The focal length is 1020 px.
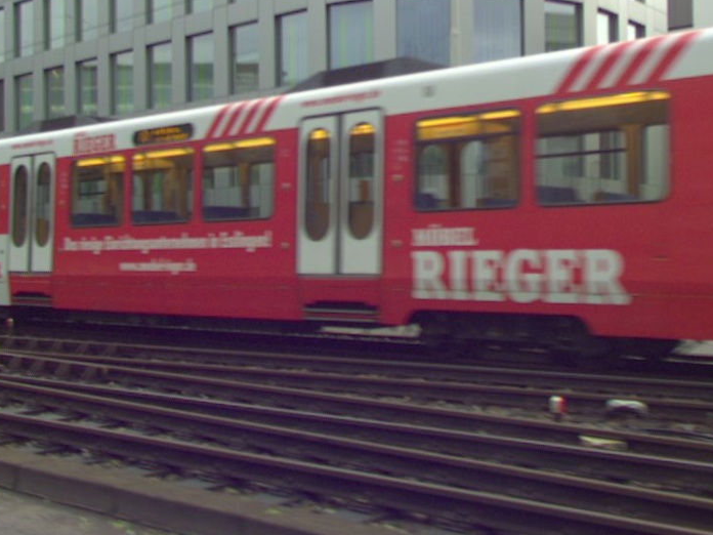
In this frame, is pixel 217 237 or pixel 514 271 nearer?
pixel 514 271

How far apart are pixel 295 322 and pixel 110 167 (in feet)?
15.4

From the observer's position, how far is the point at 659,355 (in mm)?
10789

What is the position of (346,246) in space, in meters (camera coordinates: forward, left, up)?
(12.86, 0.13, 0.27)

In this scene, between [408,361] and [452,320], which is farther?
[408,361]

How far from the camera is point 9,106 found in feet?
162

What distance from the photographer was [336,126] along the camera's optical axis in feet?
42.8

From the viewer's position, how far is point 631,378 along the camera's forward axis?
1042cm

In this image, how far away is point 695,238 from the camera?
10.00 m

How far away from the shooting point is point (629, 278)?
34.2ft

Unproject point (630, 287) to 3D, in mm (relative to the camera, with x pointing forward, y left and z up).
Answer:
(10412, -2754, -193)

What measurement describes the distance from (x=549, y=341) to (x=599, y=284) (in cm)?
107

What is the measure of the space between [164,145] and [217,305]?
2619 millimetres

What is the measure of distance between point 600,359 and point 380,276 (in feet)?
9.36

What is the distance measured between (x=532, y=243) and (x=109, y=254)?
303 inches

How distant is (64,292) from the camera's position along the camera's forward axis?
55.6ft

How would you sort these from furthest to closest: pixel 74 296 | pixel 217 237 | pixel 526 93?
1. pixel 74 296
2. pixel 217 237
3. pixel 526 93

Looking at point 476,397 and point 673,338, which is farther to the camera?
point 673,338

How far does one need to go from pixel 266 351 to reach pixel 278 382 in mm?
3722

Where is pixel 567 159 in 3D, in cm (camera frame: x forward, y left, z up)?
(1358, -277, 139)

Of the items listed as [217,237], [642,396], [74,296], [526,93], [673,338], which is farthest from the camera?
[74,296]

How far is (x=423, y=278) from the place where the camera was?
12126mm

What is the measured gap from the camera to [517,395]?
9.51 m
